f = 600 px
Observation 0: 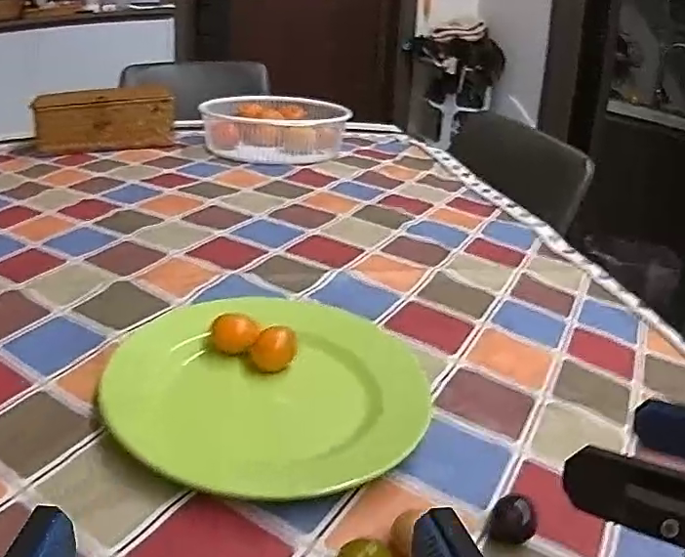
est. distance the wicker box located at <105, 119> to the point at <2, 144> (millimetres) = 261
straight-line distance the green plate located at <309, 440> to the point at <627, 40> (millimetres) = 2861
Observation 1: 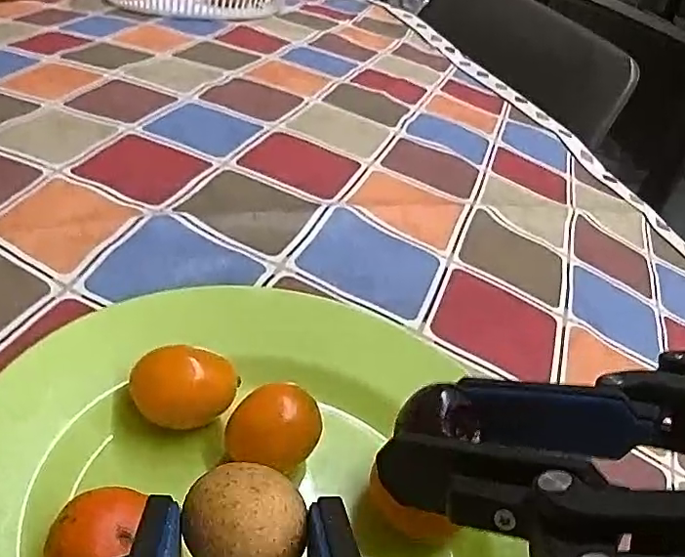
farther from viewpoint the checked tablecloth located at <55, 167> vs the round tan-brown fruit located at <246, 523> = checked tablecloth
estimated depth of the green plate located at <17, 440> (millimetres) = 171
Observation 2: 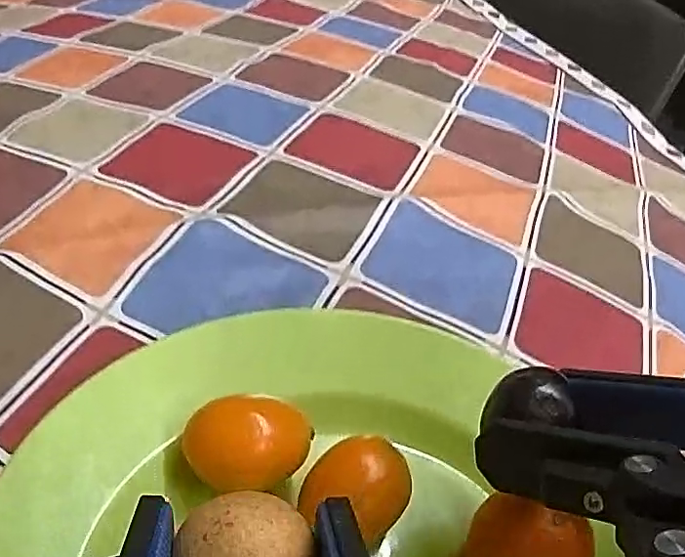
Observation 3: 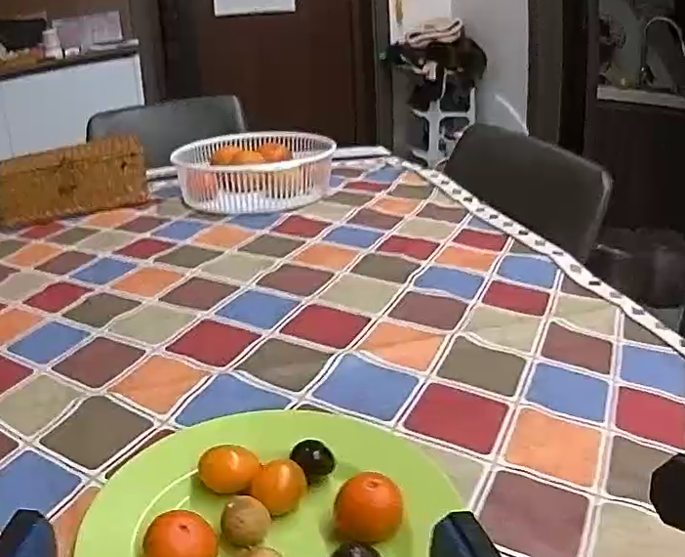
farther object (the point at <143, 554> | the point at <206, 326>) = point at <206, 326>
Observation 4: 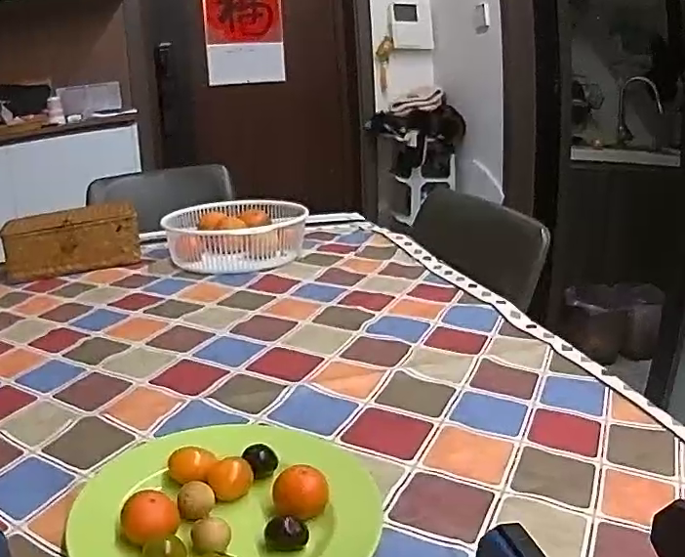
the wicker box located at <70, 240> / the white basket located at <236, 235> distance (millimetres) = 314
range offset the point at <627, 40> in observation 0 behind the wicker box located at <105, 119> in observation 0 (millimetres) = 1548
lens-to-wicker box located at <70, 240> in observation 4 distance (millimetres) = 980
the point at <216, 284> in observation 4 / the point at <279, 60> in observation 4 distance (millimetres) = 1833
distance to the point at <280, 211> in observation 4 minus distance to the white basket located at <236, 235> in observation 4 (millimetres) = 204
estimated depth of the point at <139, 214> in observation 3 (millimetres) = 888
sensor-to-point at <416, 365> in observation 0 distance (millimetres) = 422
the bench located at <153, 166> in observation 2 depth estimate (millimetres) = 309
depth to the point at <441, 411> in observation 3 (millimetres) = 435
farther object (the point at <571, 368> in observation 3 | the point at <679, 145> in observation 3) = point at <679, 145> in observation 3
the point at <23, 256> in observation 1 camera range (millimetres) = 263
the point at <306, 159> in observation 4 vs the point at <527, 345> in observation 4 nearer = point at <527, 345> in observation 4
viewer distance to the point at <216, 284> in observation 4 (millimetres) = 902
